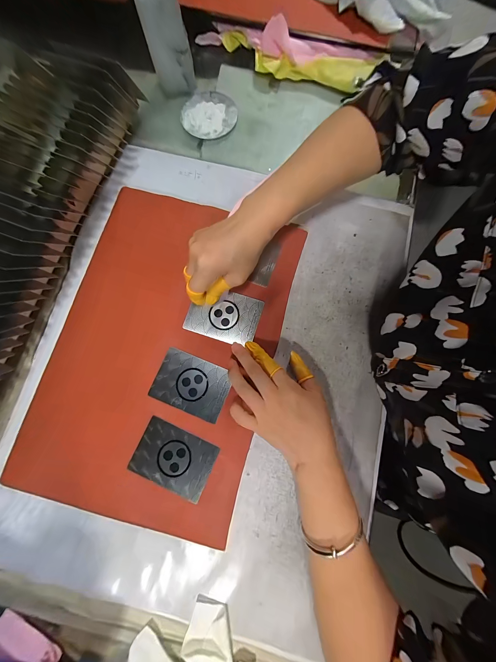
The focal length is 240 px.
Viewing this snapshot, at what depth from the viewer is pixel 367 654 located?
195 millimetres

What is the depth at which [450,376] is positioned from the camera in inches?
6.53

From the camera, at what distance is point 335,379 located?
29.1 centimetres

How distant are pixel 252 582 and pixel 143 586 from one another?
4.56 inches

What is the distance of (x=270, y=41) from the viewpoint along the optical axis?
34.0cm

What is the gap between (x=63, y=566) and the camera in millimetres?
272

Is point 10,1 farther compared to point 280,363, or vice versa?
point 10,1

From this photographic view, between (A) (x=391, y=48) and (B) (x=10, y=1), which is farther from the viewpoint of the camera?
(B) (x=10, y=1)

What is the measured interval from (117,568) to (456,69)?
21.79 inches

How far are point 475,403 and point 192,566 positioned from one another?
1.017 feet

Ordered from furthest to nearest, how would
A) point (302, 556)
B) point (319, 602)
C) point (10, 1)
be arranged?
1. point (10, 1)
2. point (302, 556)
3. point (319, 602)

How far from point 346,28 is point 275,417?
21.99 inches

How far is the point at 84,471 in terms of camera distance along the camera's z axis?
0.907ft

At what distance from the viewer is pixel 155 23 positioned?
28.0 centimetres

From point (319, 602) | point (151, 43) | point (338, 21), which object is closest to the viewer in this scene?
point (319, 602)

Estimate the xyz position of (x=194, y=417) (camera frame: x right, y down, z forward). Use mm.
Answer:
(-61, 99, 281)

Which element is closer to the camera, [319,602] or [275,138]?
[319,602]

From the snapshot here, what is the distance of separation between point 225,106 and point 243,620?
650 mm

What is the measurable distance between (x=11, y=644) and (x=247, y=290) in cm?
43.8

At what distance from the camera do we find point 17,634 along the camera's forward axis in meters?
0.263

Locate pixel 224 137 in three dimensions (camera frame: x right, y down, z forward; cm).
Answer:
(-3.5, -29.3, 34.6)

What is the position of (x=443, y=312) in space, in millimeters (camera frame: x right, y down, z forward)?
(153, -16, 181)

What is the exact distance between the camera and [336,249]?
1.022 ft
